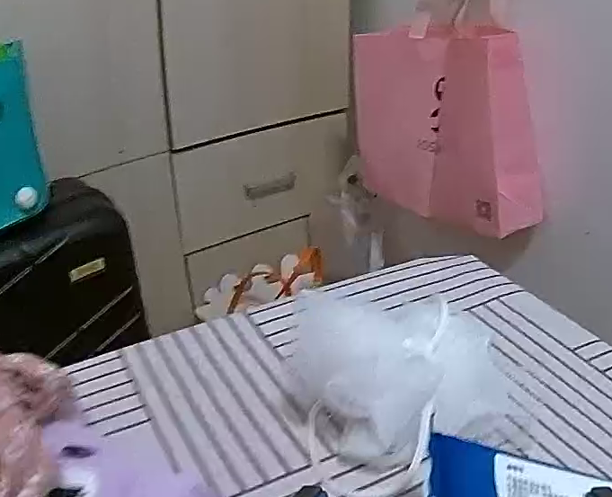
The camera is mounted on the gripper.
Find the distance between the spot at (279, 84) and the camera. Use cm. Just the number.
112.4
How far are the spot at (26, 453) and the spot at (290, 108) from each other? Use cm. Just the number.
101.3
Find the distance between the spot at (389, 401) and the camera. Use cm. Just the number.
24.2
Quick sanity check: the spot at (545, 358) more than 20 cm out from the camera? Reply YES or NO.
YES
